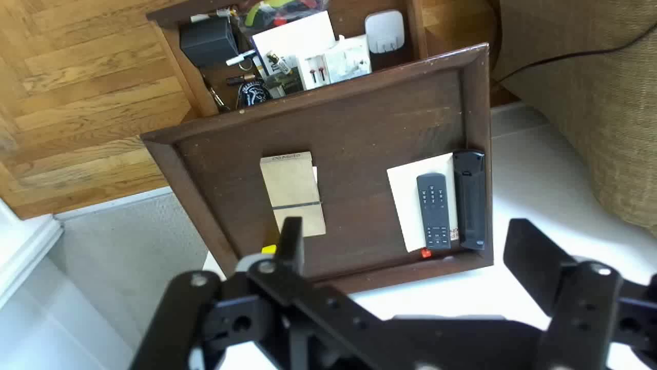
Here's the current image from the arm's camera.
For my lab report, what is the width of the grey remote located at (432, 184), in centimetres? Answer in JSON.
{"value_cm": 4.4}
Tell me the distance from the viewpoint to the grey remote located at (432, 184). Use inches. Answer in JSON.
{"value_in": 23.7}
